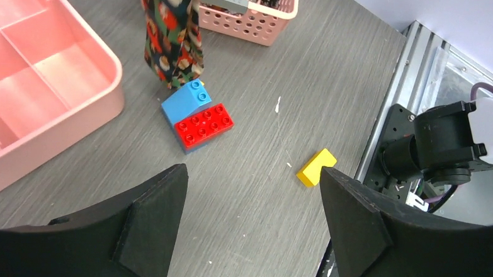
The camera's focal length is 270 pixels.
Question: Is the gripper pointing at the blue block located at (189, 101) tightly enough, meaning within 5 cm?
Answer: No

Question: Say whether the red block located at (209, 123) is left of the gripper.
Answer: Yes

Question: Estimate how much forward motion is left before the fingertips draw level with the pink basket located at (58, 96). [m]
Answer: 0.160 m forward.

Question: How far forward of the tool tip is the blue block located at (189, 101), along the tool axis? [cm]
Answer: Around 15.1 cm to go.

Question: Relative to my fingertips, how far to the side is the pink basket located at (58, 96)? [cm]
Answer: 23.1 cm left, more or less.

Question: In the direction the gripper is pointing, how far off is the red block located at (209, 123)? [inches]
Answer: 5.5 in or so.

